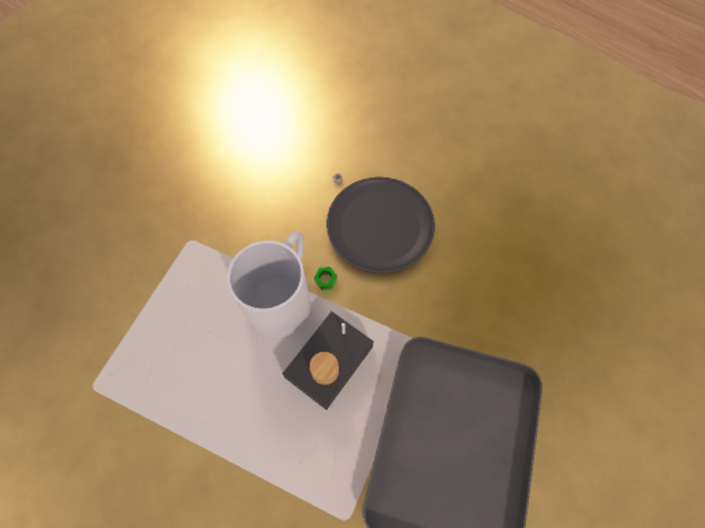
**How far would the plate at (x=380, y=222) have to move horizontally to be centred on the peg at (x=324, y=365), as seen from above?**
0.21 m

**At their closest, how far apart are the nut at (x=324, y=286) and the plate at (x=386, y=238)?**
0.02 m

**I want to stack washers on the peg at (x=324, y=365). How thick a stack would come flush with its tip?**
0.03 m

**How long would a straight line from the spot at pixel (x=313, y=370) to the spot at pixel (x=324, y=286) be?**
0.13 m

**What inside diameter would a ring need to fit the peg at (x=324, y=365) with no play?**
0.03 m

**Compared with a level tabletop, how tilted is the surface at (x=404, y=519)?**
0 degrees

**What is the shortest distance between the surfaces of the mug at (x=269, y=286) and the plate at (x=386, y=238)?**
0.05 m

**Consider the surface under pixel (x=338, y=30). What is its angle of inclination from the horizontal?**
0 degrees

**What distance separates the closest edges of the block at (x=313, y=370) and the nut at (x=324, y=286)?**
0.04 m

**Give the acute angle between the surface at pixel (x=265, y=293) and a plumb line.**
89 degrees

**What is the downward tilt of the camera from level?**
67 degrees

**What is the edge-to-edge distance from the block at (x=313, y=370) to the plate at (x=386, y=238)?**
0.07 m

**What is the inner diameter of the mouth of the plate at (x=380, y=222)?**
0.14 m

